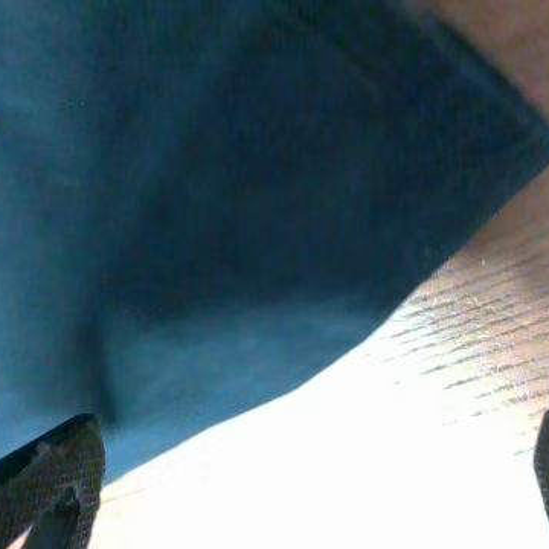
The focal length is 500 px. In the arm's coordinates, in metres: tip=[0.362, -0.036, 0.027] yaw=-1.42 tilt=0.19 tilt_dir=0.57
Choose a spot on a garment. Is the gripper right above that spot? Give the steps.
Garment: at (162, 185)
Spot straight below the gripper: (328, 364)
Error right in the image ~ -0.041 m
Error up in the image ~ 0.048 m
Image right, in the arm's axes = (cos(yaw), sin(yaw)) = (cos(-1.42), sin(-1.42)) = (0.150, -0.989)
Image up, in the arm's axes = (-sin(yaw), cos(yaw)) = (0.989, 0.150)
Move = error right * image right + error up * image up = -0.041 * (0.150, -0.989) + 0.048 * (0.989, 0.150) = (0.041, 0.048) m
Goal = tip + move = (0.362, -0.036) + (0.041, 0.048) = (0.403, 0.012) m
Distance to move = sqrt(0.041**2 + 0.048**2) = 0.063 m
Lined up (within 0.02 m)? 0.063 >= 0.02, so no
